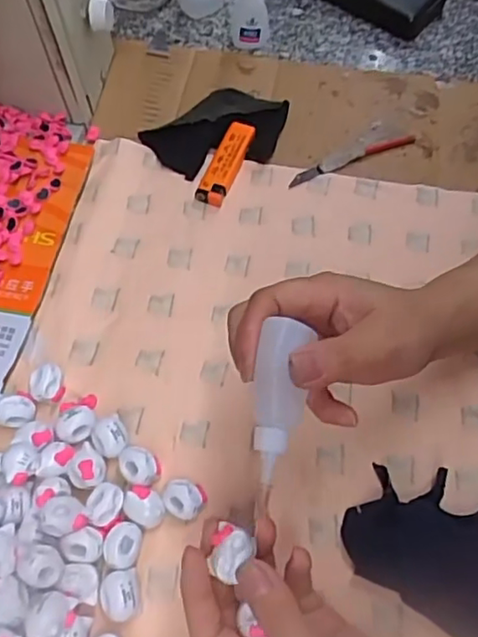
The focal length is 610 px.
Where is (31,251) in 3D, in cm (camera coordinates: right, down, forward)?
(-15.2, -4.9, 44.9)

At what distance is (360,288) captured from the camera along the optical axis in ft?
1.034

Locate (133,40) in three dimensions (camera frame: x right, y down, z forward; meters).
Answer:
(-0.100, -0.265, 0.576)

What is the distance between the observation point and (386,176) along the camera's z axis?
1.622 ft

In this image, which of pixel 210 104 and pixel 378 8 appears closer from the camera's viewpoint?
pixel 210 104

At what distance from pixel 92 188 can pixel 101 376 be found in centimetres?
15.9

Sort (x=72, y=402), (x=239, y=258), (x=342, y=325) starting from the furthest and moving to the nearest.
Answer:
(x=239, y=258) → (x=72, y=402) → (x=342, y=325)

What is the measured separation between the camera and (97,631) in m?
0.344

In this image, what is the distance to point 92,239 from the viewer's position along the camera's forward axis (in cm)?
46.6

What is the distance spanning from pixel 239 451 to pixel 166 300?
0.412 ft

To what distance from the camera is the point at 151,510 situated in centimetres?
36.4

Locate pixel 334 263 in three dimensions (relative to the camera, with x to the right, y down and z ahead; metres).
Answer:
(0.072, -0.042, 0.457)

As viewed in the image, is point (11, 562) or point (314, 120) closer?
point (11, 562)

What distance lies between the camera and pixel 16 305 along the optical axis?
431 millimetres

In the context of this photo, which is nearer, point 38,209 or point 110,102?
point 38,209

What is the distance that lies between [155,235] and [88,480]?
0.193 m

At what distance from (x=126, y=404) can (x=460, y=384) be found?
0.223 meters

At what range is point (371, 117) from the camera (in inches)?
20.60

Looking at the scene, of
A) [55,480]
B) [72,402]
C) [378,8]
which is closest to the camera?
[55,480]

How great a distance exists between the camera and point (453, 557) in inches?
14.16

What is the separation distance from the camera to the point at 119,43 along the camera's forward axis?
57.1 centimetres

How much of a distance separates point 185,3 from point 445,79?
257 mm

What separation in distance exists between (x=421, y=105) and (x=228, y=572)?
419 mm
